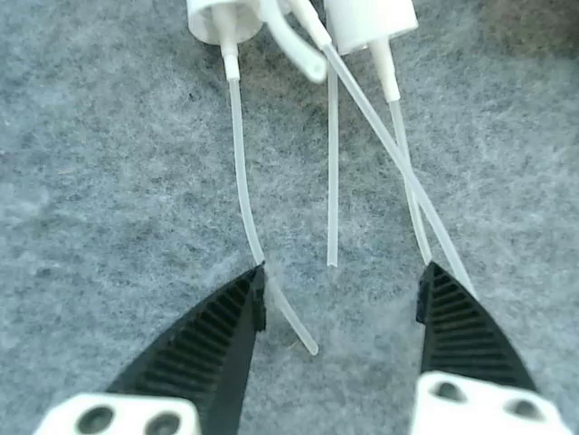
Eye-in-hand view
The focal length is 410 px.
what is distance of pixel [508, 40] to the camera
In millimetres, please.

137 millimetres.

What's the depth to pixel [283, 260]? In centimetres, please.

13.3 centimetres.

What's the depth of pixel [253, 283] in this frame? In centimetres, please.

11.5 centimetres.

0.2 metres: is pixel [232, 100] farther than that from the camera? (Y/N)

N.

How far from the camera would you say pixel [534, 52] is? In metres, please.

0.136 metres.

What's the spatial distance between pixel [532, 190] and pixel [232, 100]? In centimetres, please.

10.3 centimetres.

